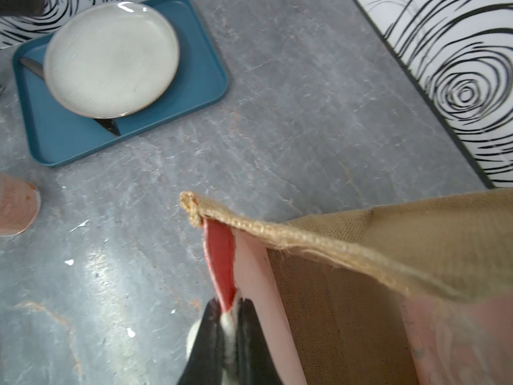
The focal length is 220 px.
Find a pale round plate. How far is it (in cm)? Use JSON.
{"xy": [112, 54], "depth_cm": 36.1}
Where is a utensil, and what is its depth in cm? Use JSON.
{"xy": [30, 64], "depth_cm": 36.1}
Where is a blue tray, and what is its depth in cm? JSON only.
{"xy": [65, 136], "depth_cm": 33.4}
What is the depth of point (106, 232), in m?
0.303
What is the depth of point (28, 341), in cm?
26.9
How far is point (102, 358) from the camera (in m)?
0.265
